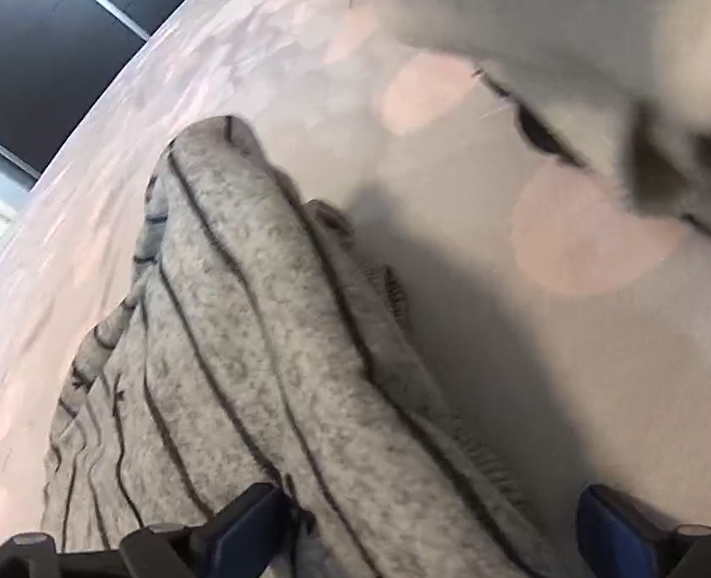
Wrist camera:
Given point (72,236) and point (554,322), return the one closer to the camera.

point (554,322)

What is the distance between point (543,194) and point (554,322), measured point to point, in millimetres?

55mm

How far is point (543,194) from me, looking through this camera, in millimetres?

216mm

Next: point (109,18) or point (372,197), which is closer to the camera?

point (372,197)

Range to point (26,404), in millimetres?

528mm

What depth would a depth sensor at the camera report for point (3,218), in millimetres?

2394mm

Checking: how far is point (26,404) from point (109,18), in millimetres?

2156mm

Could you tell me how far apart point (372,197) and point (3,218) really are, in millimetres?

2607mm

